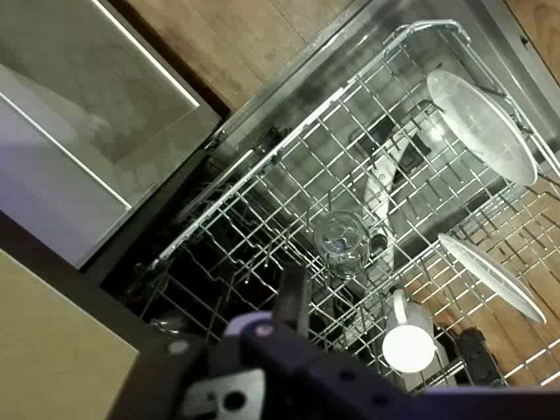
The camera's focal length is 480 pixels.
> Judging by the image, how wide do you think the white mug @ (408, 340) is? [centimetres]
Roughly 7.4 centimetres.
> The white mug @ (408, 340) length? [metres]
Estimated 0.120 metres.
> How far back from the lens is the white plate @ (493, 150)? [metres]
0.685 metres or so.
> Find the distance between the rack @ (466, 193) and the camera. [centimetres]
Maybe 80.6 centimetres.
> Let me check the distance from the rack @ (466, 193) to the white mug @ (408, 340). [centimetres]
About 26.1 centimetres apart.
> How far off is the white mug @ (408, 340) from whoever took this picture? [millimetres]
Approximately 770 millimetres.
